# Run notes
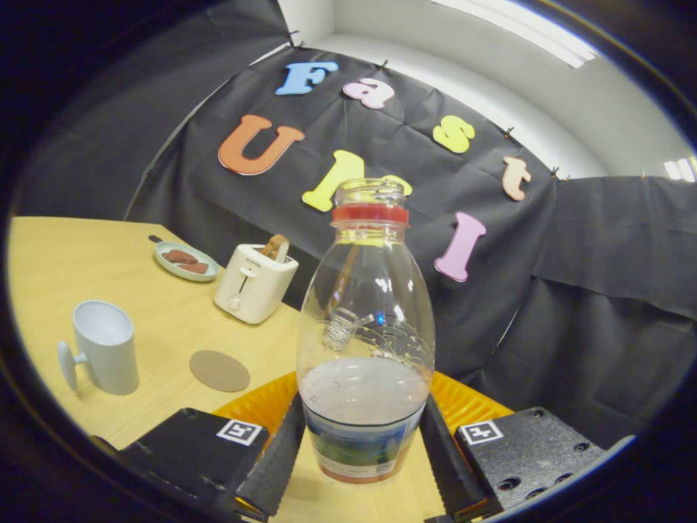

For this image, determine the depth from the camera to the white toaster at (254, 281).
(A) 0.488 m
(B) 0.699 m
(A) 0.488 m
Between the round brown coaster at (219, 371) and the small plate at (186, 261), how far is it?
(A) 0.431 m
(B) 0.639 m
(A) 0.431 m
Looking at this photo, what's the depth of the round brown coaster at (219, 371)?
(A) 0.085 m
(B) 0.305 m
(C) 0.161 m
(B) 0.305 m
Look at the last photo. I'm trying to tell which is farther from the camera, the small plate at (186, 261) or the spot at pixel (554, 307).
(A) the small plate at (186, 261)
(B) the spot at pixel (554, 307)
(B) the spot at pixel (554, 307)
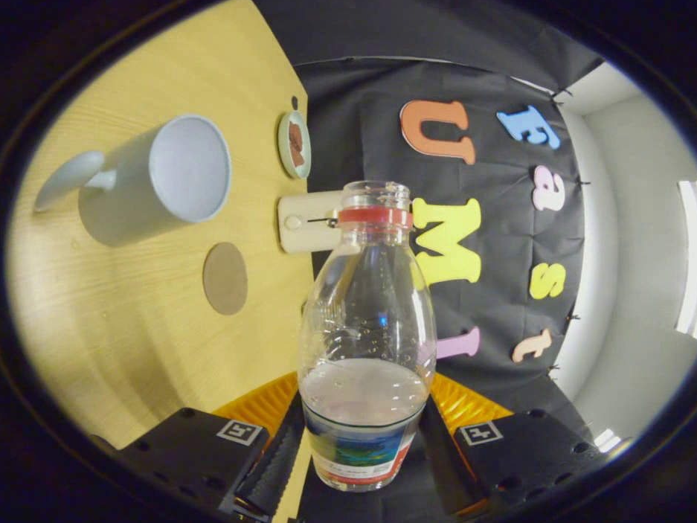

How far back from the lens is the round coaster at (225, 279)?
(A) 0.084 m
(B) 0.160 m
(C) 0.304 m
(C) 0.304 m
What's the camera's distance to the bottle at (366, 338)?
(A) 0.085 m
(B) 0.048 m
(A) 0.085 m
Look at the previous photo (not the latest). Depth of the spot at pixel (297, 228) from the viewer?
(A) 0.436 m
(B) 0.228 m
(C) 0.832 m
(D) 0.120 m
(C) 0.832 m
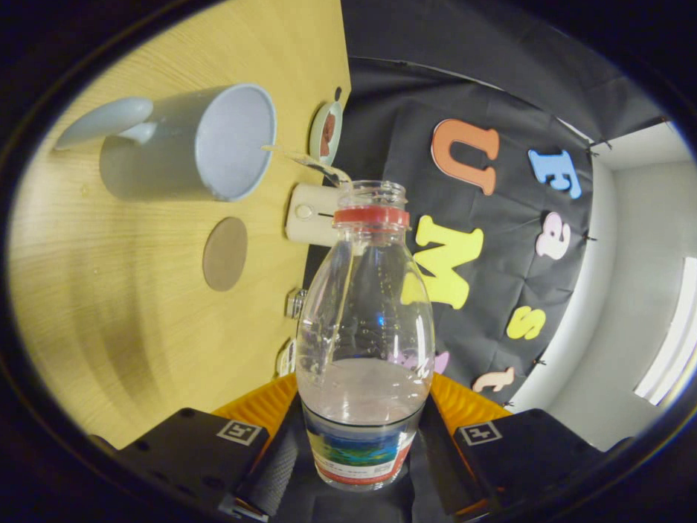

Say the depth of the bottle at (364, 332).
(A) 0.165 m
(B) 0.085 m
(B) 0.085 m
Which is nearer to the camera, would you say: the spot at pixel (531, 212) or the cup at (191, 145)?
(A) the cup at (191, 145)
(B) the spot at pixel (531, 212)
(A) the cup at (191, 145)
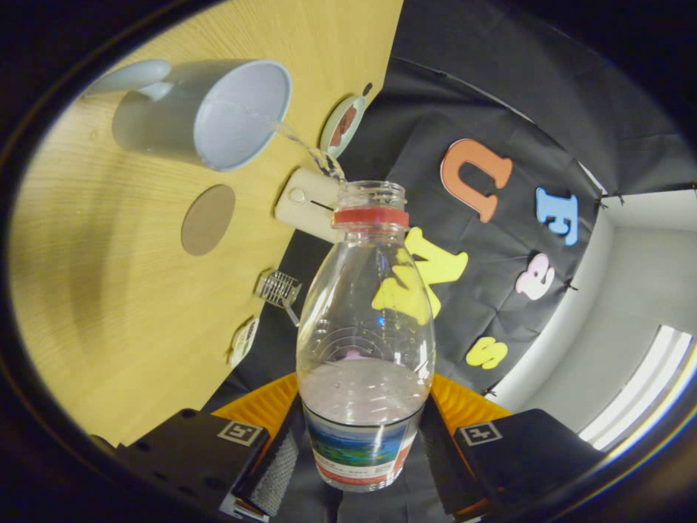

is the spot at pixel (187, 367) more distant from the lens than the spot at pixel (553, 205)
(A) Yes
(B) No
(B) No
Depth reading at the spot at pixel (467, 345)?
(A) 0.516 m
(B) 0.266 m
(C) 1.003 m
(C) 1.003 m
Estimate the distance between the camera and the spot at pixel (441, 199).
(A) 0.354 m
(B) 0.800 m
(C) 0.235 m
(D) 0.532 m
(B) 0.800 m
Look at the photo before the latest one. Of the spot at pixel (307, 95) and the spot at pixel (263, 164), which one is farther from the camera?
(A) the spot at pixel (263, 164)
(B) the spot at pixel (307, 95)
(B) the spot at pixel (307, 95)
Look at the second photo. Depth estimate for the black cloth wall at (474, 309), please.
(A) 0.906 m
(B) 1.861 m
(A) 0.906 m
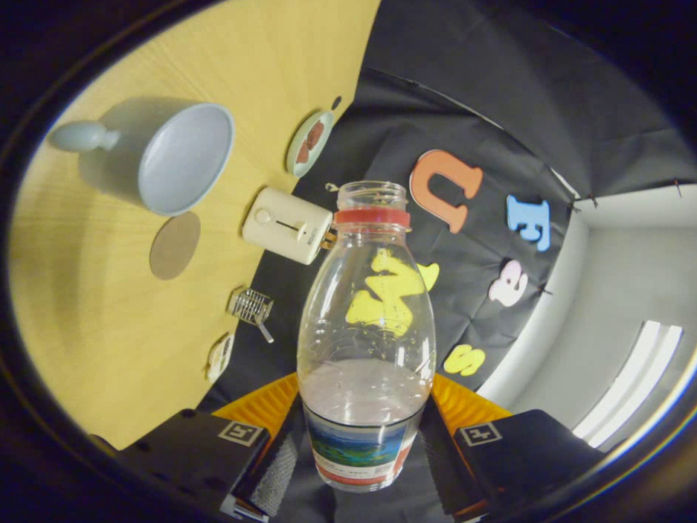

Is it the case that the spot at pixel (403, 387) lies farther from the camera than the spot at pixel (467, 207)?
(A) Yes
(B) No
(B) No
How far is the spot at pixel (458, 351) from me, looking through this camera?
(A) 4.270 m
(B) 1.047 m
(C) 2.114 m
(B) 1.047 m
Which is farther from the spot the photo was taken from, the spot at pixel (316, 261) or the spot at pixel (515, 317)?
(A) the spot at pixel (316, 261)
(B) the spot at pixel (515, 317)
(B) the spot at pixel (515, 317)
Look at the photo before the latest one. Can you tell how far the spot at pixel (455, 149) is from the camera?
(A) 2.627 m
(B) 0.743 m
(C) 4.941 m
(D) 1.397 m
(B) 0.743 m
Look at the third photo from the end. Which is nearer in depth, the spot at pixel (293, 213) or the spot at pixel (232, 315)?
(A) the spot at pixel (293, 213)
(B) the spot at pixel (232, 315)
(B) the spot at pixel (232, 315)
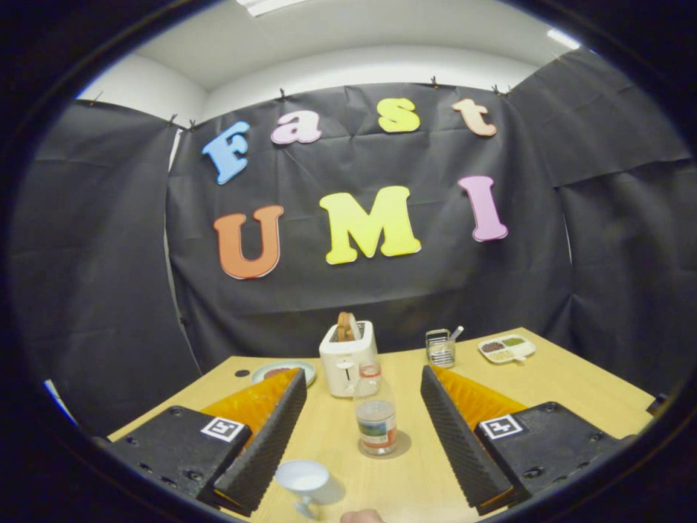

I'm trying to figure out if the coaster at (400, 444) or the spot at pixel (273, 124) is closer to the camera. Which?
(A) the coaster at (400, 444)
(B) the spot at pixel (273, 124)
(A) the coaster at (400, 444)
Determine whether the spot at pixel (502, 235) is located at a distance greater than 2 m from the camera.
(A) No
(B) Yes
(A) No
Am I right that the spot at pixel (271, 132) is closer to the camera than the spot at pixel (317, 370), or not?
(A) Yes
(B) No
(B) No
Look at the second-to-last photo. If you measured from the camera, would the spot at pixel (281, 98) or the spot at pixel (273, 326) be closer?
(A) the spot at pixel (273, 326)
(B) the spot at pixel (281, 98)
(B) the spot at pixel (281, 98)
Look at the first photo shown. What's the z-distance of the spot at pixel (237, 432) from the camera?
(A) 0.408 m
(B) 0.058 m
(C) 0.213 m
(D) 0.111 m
(B) 0.058 m
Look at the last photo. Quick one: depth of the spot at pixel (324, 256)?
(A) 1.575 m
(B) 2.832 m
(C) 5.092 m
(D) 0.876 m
(D) 0.876 m
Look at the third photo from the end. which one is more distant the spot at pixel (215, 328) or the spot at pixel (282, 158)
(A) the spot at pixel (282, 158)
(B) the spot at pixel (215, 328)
(B) the spot at pixel (215, 328)
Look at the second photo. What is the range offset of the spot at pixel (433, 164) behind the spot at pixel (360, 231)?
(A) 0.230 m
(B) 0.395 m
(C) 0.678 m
(C) 0.678 m
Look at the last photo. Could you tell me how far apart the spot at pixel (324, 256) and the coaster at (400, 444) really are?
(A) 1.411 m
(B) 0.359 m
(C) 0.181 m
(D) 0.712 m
(D) 0.712 m
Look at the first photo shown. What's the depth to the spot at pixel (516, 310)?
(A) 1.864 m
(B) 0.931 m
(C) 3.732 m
(B) 0.931 m
